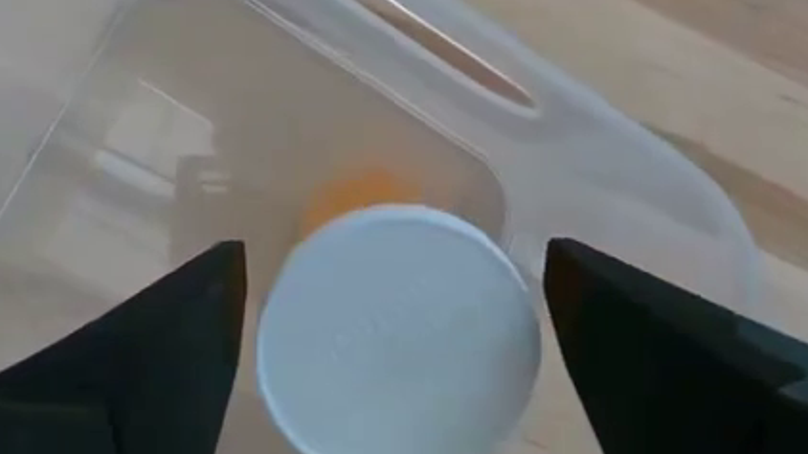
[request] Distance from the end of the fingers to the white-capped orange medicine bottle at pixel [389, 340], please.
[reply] The white-capped orange medicine bottle at pixel [389, 340] is 0.6 inches away.
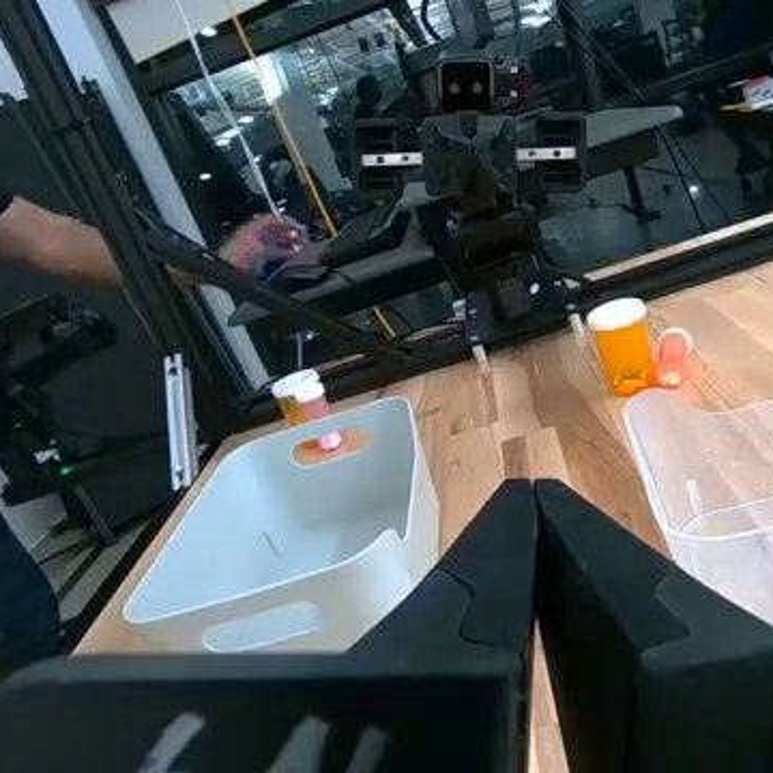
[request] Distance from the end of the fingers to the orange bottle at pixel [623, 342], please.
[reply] The orange bottle at pixel [623, 342] is 17.5 inches away.
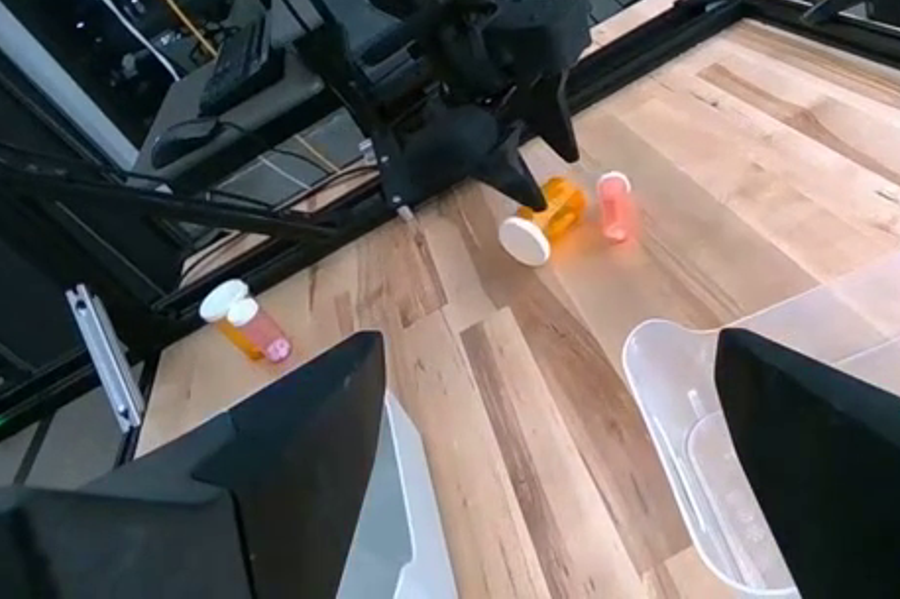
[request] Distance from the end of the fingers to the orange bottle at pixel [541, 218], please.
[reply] The orange bottle at pixel [541, 218] is 15.5 inches away.
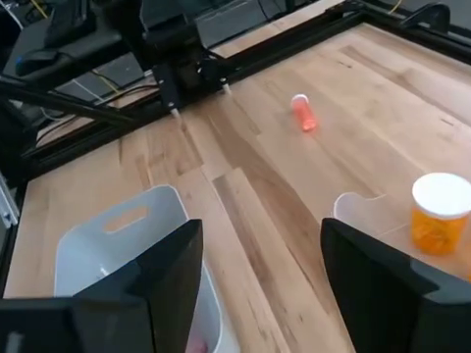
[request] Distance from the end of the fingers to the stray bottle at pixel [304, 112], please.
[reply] The stray bottle at pixel [304, 112] is 15.1 inches away.
